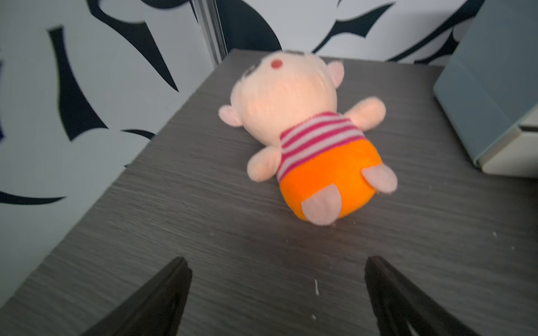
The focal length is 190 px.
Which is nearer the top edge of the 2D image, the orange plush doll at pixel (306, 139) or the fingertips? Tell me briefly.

The orange plush doll at pixel (306, 139) is nearer the top of the 2D image than the fingertips.

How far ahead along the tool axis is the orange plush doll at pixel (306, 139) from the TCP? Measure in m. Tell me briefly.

Around 0.088 metres to go.

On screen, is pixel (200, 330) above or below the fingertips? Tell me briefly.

In the photo, pixel (200, 330) is below the fingertips.

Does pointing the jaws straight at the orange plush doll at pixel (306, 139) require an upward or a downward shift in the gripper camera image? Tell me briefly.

Up in the wrist-cam view.

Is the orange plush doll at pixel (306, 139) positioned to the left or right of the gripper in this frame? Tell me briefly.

Looks like right.

